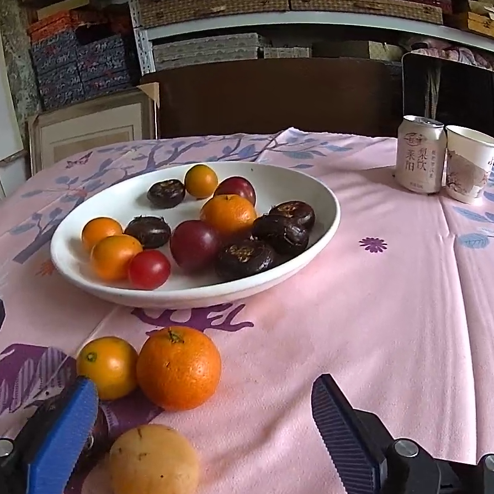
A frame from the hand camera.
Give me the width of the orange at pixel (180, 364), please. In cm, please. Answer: About 4.3 cm across.
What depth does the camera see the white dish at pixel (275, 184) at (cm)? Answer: Close to 34.9 cm.
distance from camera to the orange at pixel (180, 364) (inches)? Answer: Roughly 6.3 in from the viewpoint.
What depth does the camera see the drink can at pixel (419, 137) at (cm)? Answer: I'd estimate 30.7 cm.
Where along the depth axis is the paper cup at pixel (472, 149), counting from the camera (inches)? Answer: The paper cup at pixel (472, 149) sits about 10.6 in away.
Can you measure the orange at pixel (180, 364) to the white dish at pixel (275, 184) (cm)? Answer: Roughly 25.6 cm.
